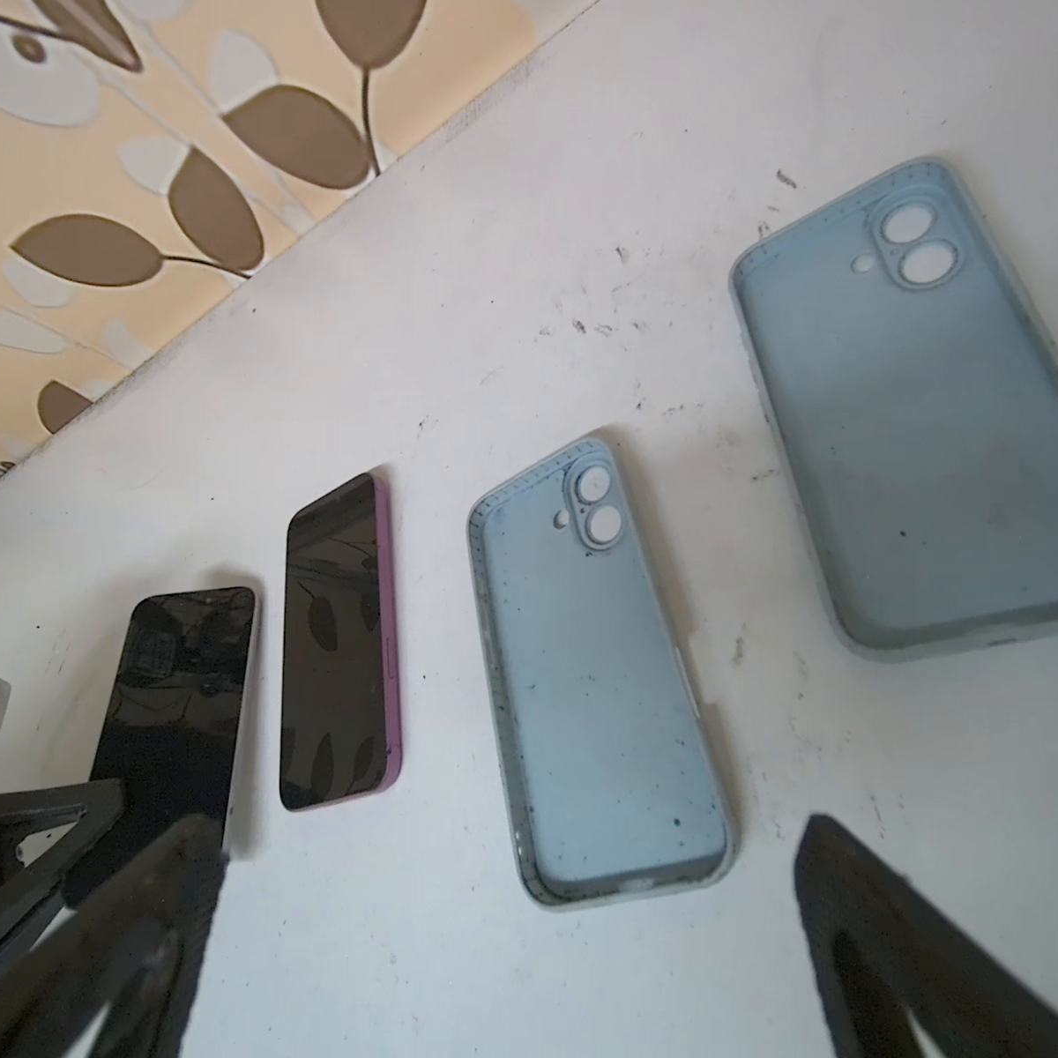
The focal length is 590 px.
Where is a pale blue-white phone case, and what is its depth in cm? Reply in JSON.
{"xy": [614, 799], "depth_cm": 19.8}
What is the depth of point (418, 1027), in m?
0.211
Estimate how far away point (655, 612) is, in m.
0.211
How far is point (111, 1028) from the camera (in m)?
0.075
